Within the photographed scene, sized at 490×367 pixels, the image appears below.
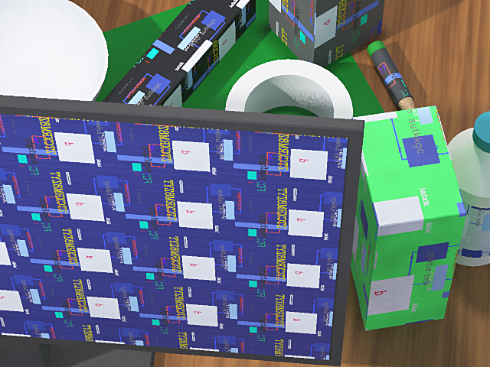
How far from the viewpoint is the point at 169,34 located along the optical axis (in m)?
1.424

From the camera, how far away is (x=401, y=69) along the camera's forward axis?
1.450 m

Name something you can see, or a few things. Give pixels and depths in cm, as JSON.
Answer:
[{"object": "marker", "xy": [390, 76], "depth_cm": 142.8}]

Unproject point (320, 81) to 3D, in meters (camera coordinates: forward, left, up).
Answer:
(1.385, -0.064, 0.087)

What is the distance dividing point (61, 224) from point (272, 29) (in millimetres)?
473

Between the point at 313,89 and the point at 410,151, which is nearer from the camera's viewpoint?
the point at 410,151

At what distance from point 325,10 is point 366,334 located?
279 mm

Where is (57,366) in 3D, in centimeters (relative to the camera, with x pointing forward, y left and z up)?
(128.9, 14.9, -14.6)

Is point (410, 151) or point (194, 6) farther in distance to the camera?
point (194, 6)

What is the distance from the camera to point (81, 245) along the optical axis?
107.4 centimetres

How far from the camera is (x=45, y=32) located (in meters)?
1.451

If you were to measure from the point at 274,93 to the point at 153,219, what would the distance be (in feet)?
1.299

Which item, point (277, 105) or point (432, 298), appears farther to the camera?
point (277, 105)

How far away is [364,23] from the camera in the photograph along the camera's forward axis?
4.714 ft

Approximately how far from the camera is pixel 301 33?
55.89 inches

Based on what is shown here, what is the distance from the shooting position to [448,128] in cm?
141.7

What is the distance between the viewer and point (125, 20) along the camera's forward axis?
1481 mm

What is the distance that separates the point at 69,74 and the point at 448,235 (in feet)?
1.361
